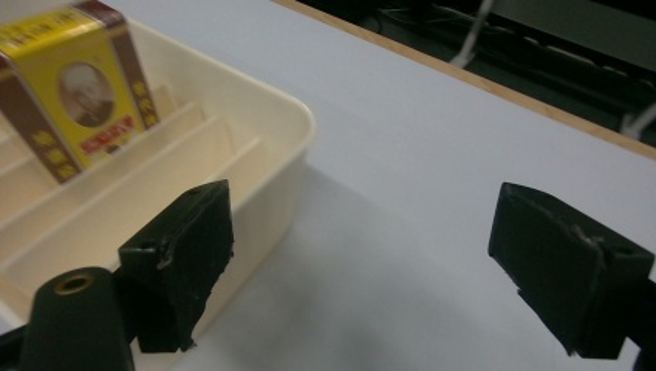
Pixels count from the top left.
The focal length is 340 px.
1. Estimate how far from the lens the box at column 73, row 85 is. Give it in cm. Answer in a sentence.
It's 14.1 cm away.
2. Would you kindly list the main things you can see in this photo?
Cream divided tray, yellow and brown box, white tabletop, dark gripper fingers
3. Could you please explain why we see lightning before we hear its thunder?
Light travels much faster than sound, so the flash reaches us first.
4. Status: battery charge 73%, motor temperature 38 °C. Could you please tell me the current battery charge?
The battery charge is 73%.
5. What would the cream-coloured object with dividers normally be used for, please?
Holding and organising small items
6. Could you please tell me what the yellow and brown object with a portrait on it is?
A small product box
